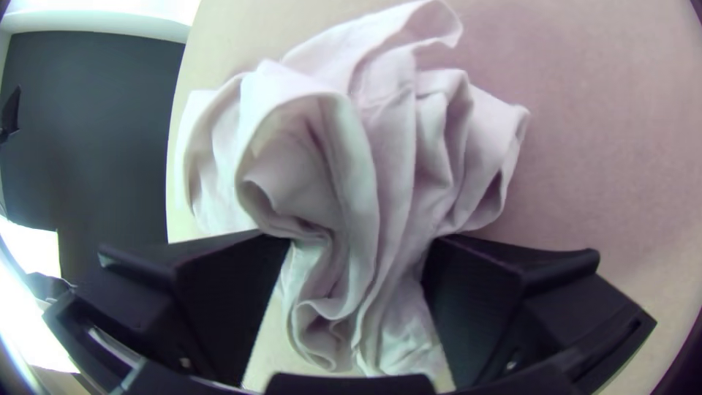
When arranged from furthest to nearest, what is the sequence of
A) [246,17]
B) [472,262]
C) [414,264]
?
[246,17] > [414,264] > [472,262]

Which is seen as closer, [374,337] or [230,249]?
[230,249]

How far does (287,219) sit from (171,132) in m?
0.557

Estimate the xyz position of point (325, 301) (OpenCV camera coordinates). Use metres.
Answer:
(-0.010, 0.057, 0.096)

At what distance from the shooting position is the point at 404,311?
0.093 m

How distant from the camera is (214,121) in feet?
0.476

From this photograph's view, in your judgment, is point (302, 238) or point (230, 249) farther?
point (302, 238)

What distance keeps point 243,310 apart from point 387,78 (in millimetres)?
95

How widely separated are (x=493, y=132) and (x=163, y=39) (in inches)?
64.31

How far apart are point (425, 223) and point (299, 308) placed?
0.065 metres

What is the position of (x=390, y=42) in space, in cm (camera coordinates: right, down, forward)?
(1.6, -4.9, 8.9)

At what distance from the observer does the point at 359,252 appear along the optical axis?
0.087m

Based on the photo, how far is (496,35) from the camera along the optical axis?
0.084 meters

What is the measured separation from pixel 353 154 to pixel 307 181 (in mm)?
19

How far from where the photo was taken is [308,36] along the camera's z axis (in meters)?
0.159

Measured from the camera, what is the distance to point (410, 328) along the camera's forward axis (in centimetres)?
9.2

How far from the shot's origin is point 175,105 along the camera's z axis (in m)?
0.450

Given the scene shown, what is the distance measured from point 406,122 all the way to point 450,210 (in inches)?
1.44

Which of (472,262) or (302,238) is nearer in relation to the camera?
(472,262)

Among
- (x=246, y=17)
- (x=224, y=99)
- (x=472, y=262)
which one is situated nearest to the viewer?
(x=472, y=262)

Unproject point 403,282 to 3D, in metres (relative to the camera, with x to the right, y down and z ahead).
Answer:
(0.022, 0.047, 0.094)

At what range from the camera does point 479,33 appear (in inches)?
3.49

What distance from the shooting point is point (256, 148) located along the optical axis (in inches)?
3.23
